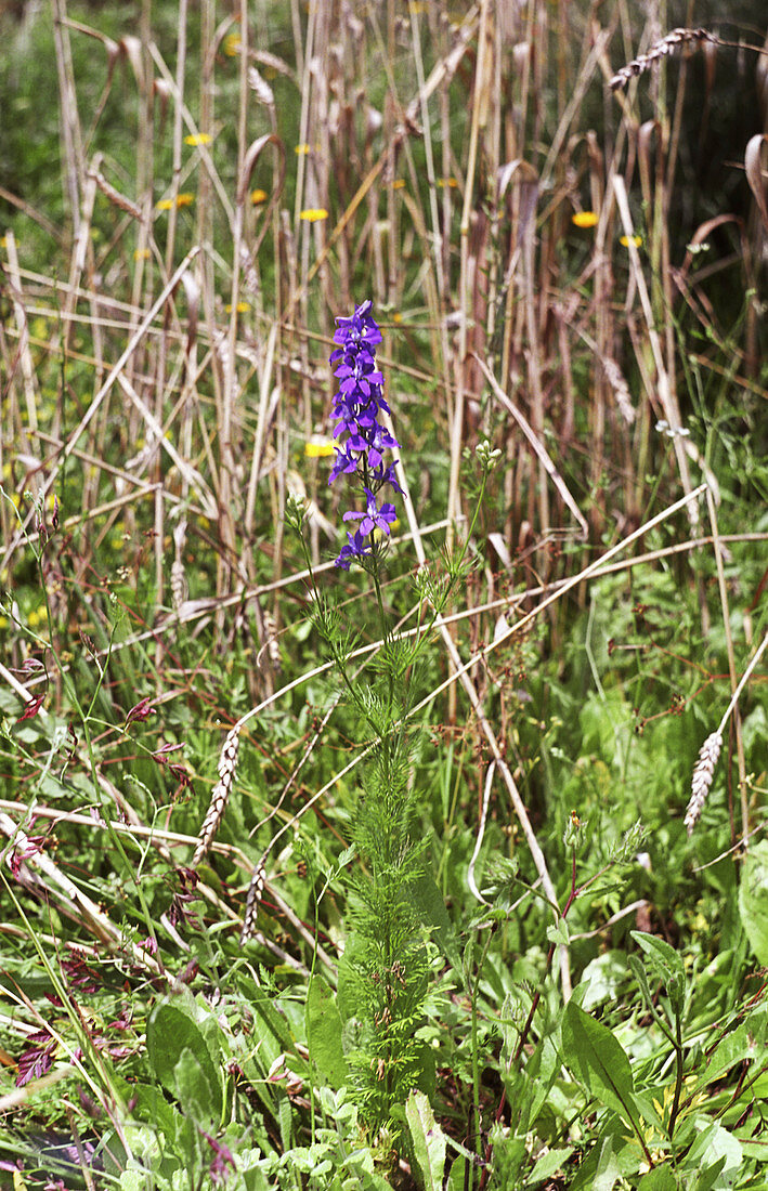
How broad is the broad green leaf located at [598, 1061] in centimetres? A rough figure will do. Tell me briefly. The broad green leaf located at [598, 1061] is approximately 3 centimetres in width.
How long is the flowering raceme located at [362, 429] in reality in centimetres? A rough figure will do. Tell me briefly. Lengthwise, the flowering raceme located at [362, 429] comes in at around 13 centimetres.
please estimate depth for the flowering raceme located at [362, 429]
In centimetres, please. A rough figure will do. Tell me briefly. From the lens, the flowering raceme located at [362, 429] is about 76 centimetres away.
